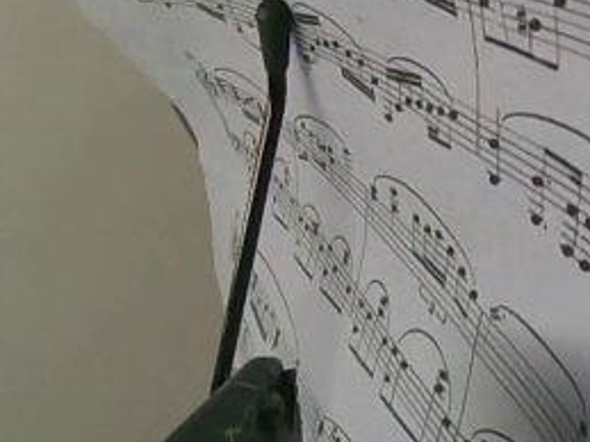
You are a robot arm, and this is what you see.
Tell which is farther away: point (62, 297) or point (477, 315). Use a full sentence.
In terms of distance to the camera, between point (62, 297) and point (477, 315) the larger belongs to point (62, 297).
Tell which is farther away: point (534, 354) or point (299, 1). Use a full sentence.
In terms of distance to the camera, between point (534, 354) and point (299, 1) the larger belongs to point (299, 1).
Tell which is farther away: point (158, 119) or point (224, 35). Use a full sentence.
In terms of distance to the camera, between point (158, 119) and point (224, 35) the larger belongs to point (158, 119).
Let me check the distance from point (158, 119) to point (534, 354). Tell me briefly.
The distance of point (158, 119) from point (534, 354) is about 19.9 inches.
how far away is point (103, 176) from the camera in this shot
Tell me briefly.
The distance between the lens and point (103, 176) is 23.2 inches.
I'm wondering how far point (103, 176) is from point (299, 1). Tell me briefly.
The 3D distance between point (299, 1) and point (103, 176) comes to 18.3 inches.
